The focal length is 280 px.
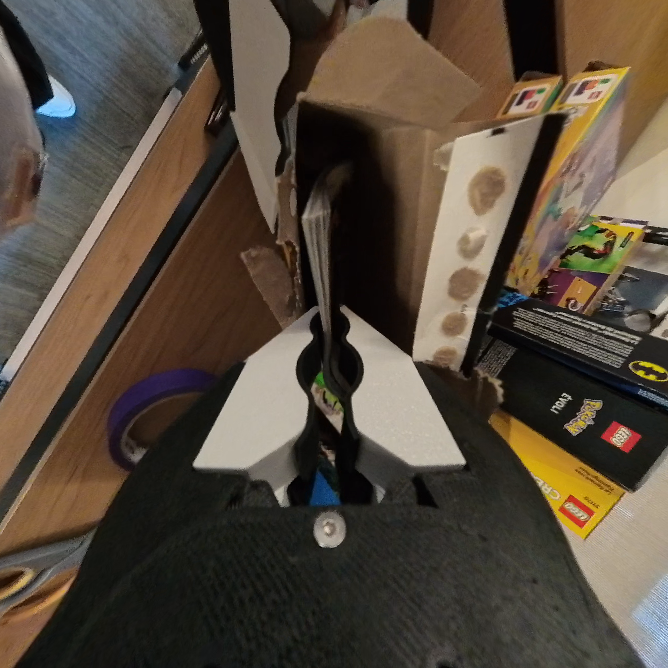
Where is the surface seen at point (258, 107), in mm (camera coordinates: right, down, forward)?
(-36, -107, 133)

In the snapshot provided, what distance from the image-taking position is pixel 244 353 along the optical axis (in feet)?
0.884

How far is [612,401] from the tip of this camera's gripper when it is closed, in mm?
301

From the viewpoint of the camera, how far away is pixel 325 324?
113 mm

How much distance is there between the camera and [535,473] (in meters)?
0.296

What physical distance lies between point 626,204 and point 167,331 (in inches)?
32.64

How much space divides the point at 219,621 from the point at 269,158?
0.172m

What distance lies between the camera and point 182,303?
0.217 m

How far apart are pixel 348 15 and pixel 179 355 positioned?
0.793 ft

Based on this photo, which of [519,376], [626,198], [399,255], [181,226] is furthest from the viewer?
[626,198]

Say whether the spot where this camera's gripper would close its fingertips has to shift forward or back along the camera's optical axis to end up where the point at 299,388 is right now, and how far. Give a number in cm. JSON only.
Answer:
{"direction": "back", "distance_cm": 6.7}

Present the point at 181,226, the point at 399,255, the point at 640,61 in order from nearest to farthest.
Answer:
the point at 399,255
the point at 181,226
the point at 640,61

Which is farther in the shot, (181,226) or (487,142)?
(181,226)

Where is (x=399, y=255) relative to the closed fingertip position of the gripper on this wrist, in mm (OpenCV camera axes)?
(27, -17, -45)

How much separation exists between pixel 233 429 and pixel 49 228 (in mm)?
1379

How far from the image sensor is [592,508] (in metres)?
0.264

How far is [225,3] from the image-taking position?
11.1 cm

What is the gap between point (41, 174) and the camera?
25.2cm

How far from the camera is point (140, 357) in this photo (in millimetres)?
217

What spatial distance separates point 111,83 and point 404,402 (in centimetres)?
139.3

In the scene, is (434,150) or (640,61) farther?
(640,61)

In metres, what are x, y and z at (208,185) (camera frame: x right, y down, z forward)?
(-0.090, -0.107, 0.201)

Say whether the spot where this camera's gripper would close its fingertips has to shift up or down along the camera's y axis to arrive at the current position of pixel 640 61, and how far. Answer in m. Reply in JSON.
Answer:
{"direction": "up", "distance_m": 0.415}

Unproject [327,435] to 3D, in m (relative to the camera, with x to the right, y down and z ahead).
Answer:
(-0.008, 0.125, 0.343)

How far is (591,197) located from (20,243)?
1.514 meters

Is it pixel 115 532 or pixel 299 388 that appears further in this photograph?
pixel 299 388

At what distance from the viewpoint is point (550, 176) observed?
263mm
